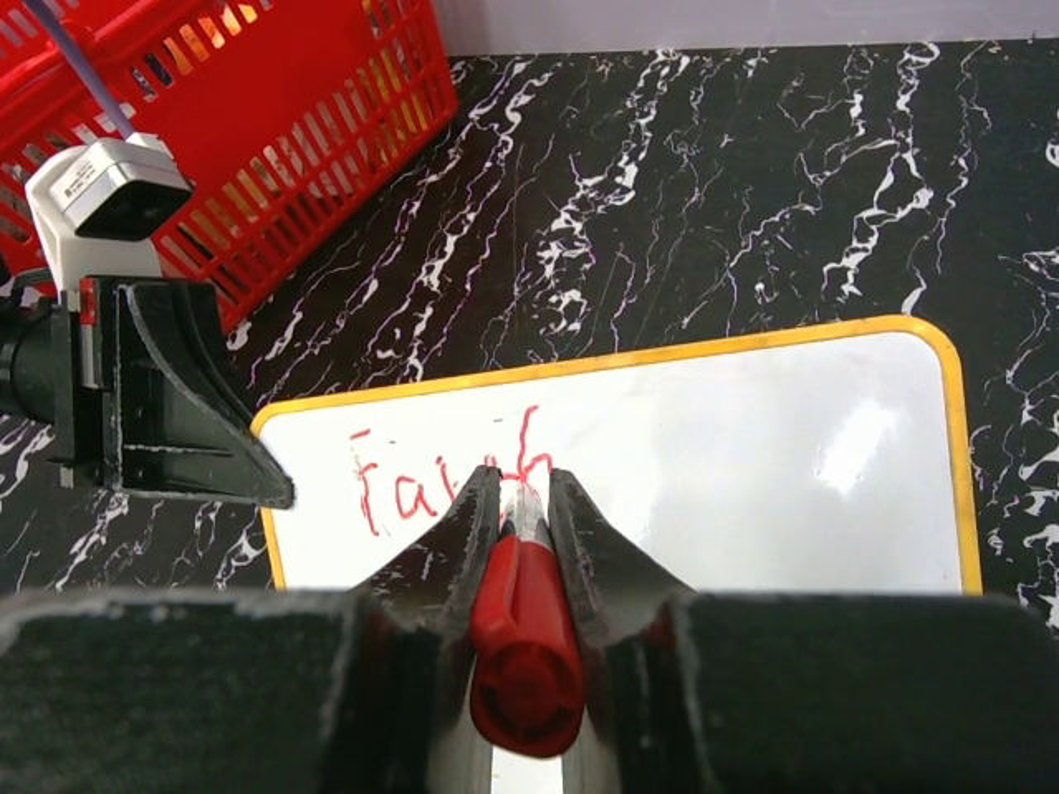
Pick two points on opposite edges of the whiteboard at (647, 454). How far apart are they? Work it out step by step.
Real size ≈ 28.9 cm
Edges: (273, 454), (967, 454)
Size in pixels = 967 − 273 = 694 px
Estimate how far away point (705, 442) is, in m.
0.250
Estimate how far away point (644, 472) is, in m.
0.258
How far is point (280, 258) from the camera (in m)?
0.577
